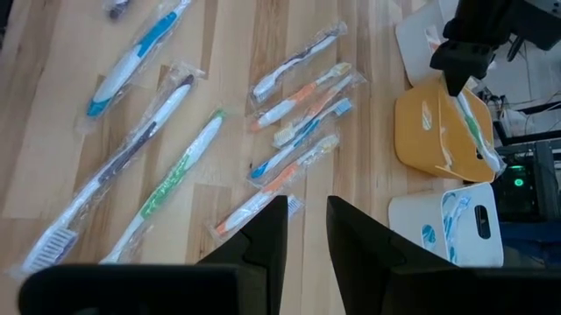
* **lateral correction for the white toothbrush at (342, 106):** right: 6.9 cm
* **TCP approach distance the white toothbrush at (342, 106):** 27.3 cm
